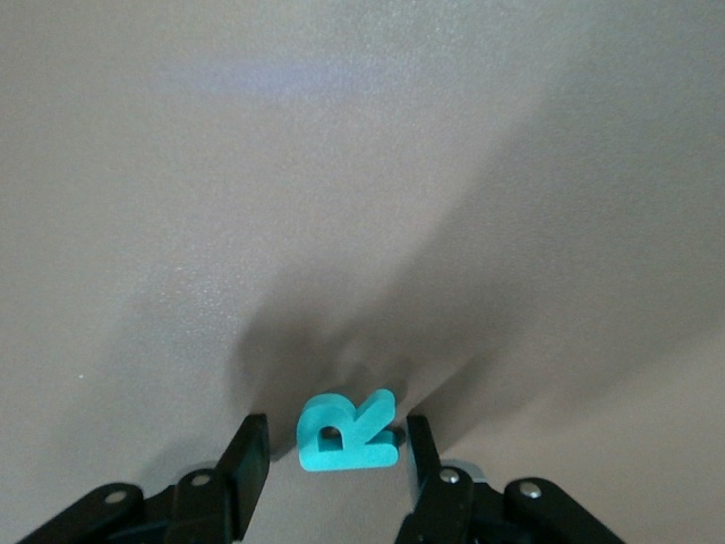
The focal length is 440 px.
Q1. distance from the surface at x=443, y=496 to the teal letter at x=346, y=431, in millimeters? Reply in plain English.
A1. Approximately 51 mm.

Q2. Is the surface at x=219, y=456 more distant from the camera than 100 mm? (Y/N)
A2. Y

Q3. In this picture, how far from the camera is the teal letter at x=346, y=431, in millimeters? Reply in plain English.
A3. 149 mm or so.

